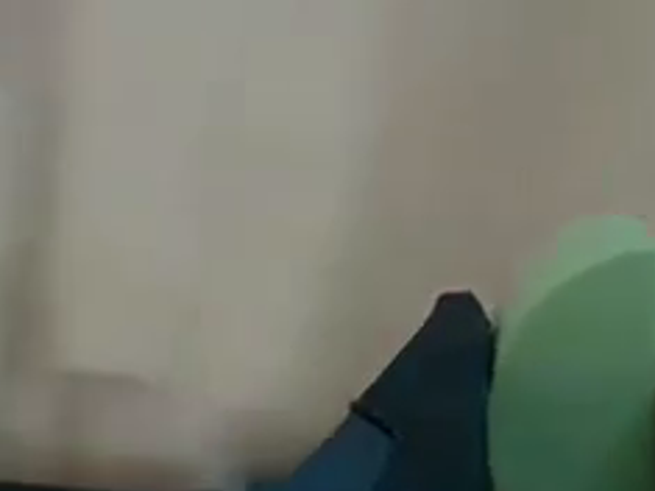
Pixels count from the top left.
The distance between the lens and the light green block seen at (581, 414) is 0.086 meters.
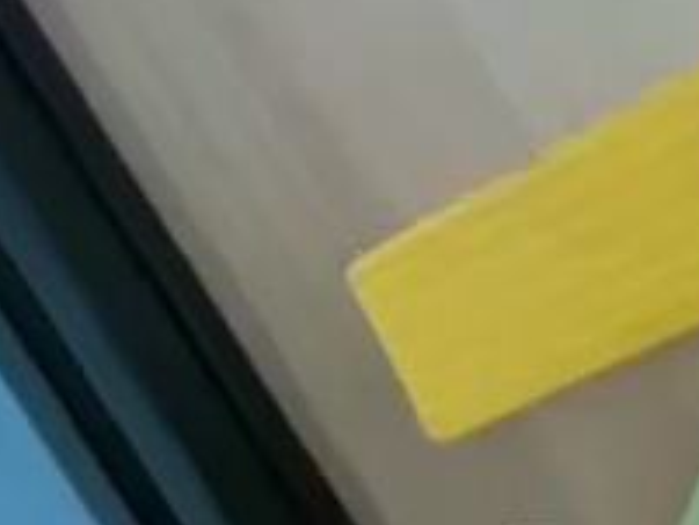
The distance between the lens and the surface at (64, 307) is 0.162 meters.
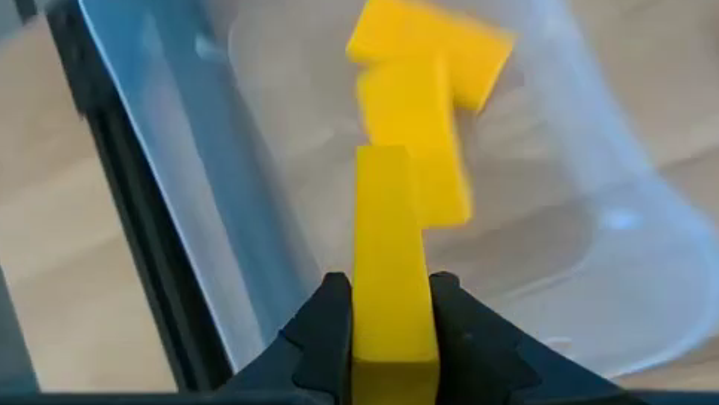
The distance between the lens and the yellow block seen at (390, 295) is 0.093 meters.
